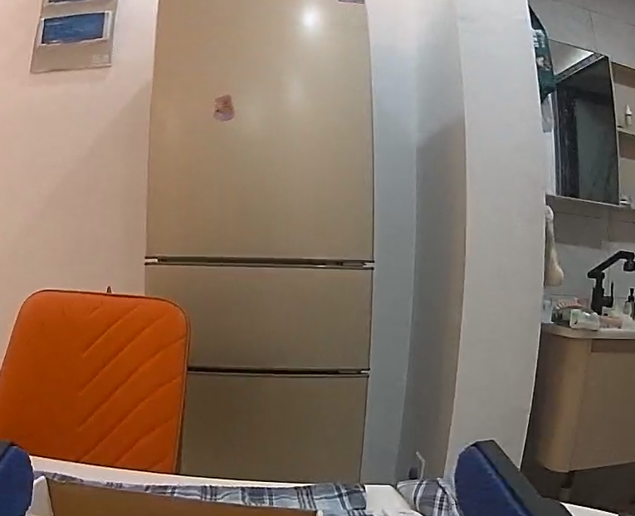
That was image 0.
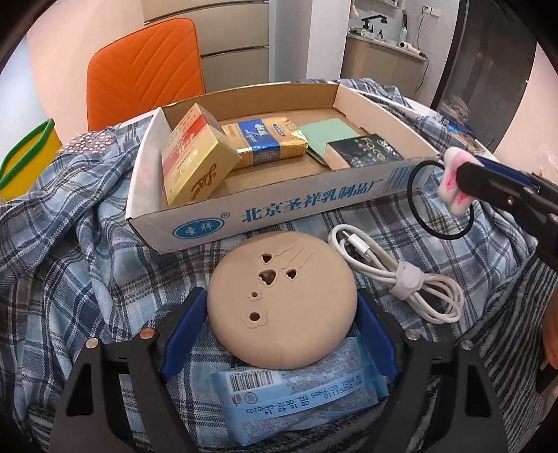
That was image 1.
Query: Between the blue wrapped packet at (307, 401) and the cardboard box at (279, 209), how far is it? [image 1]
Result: Best guess: 0.105m.
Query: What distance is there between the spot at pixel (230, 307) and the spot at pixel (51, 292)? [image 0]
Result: It's about 0.443m.
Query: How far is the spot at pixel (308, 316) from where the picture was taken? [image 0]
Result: That's 1.140m.
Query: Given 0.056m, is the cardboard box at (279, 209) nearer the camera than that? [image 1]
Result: No
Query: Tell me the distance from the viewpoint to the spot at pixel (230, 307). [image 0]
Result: It's 1.124m away.
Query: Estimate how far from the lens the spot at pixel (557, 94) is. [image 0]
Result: Roughly 1.705m.
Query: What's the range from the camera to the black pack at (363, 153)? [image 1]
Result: Estimated at 0.155m.
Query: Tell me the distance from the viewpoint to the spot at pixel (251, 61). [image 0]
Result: Its depth is about 1.137m.
